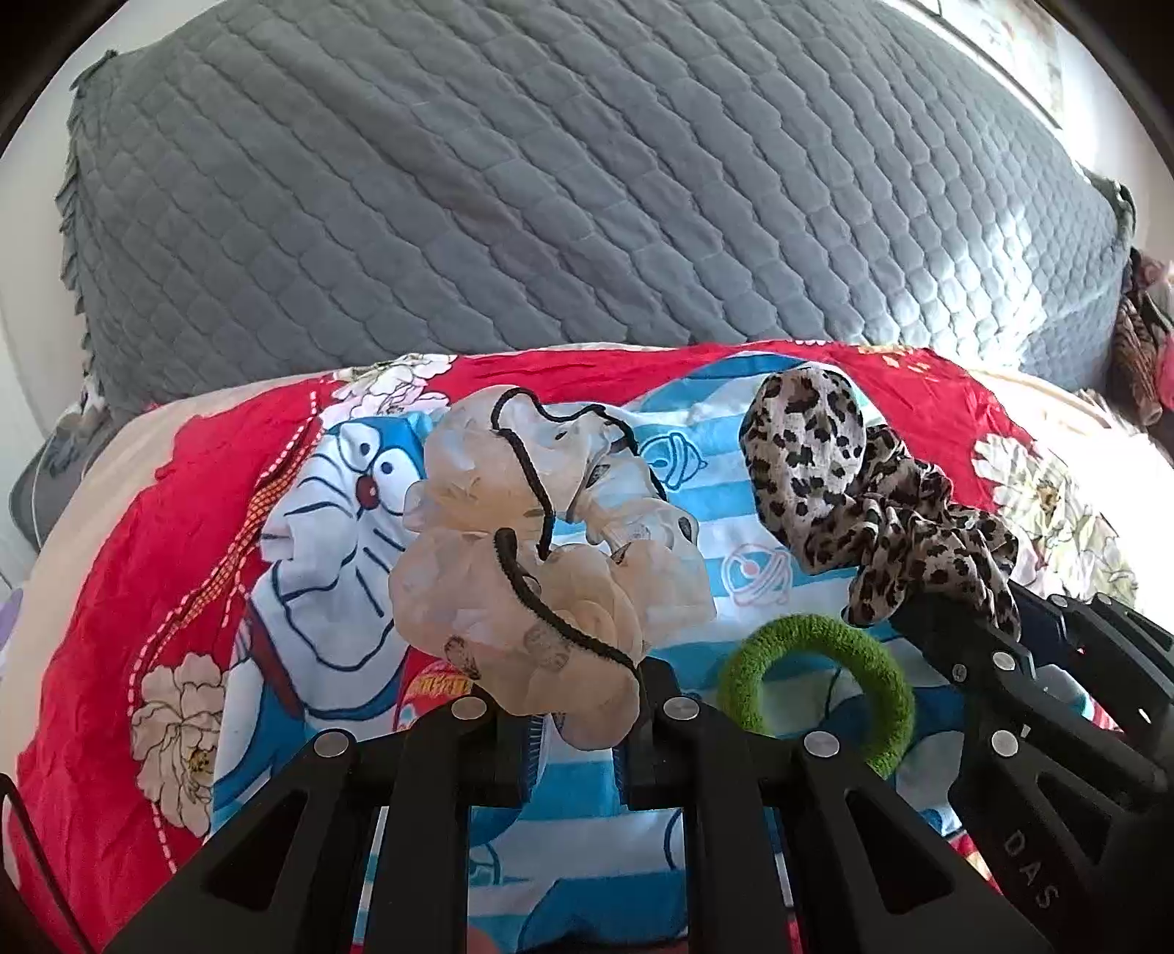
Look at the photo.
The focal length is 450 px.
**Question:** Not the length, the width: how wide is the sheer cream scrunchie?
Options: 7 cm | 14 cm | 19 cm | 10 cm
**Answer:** 7 cm

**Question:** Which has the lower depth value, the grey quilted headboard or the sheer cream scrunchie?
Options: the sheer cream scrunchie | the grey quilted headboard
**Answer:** the sheer cream scrunchie

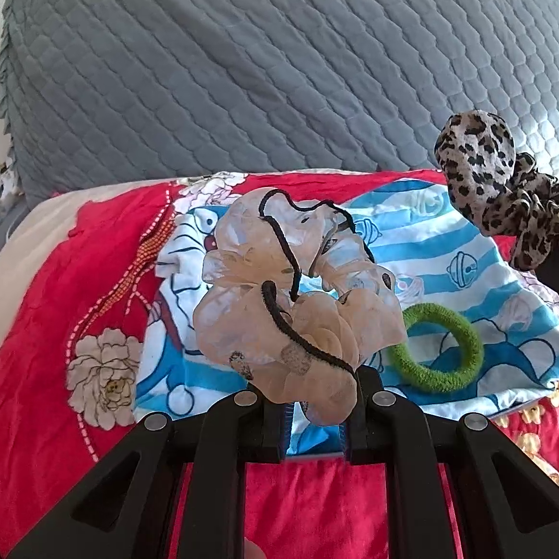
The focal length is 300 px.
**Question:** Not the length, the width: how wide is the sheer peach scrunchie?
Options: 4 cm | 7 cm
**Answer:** 7 cm

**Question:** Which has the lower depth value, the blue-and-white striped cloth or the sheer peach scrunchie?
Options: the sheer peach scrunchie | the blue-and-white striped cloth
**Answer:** the sheer peach scrunchie

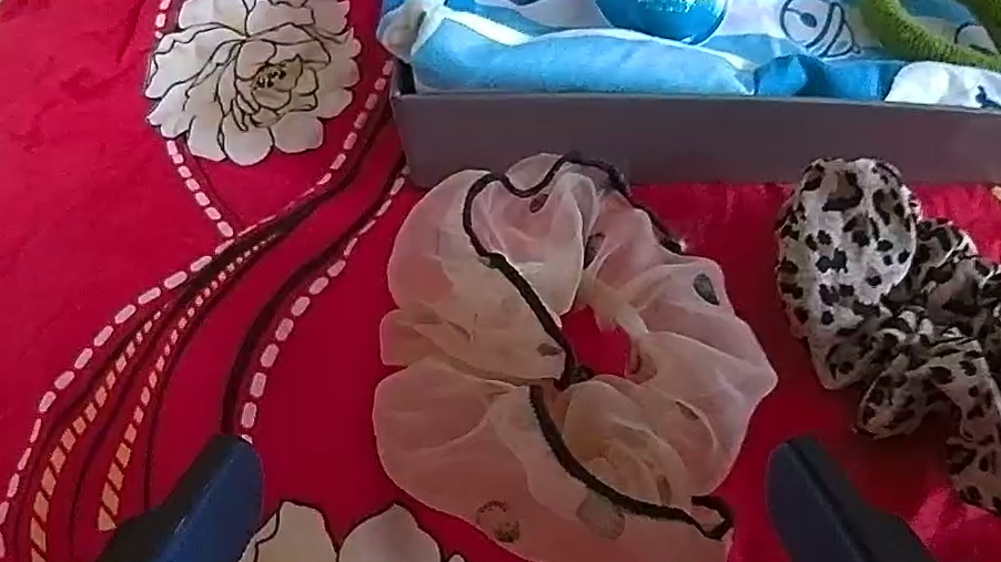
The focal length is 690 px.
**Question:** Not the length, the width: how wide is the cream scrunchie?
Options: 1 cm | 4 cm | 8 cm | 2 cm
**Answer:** 8 cm

